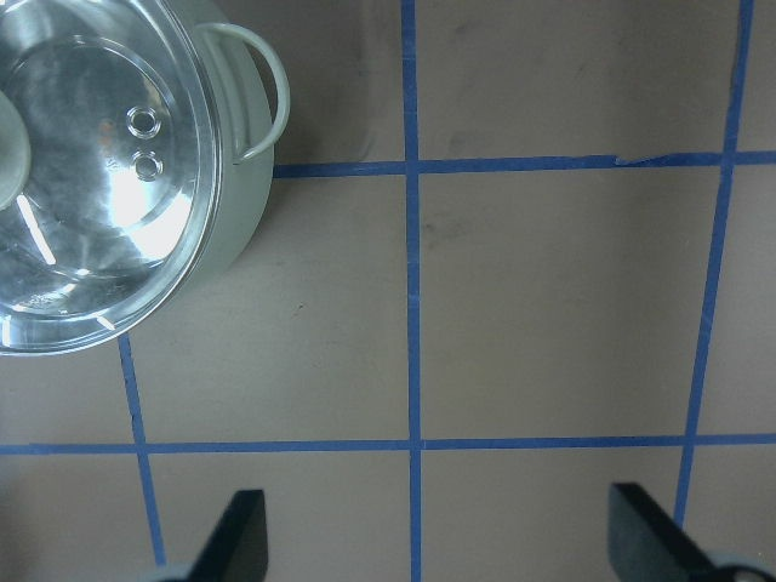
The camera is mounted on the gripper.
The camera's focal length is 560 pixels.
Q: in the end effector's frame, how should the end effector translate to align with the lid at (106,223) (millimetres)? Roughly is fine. left 214 mm, up 84 mm
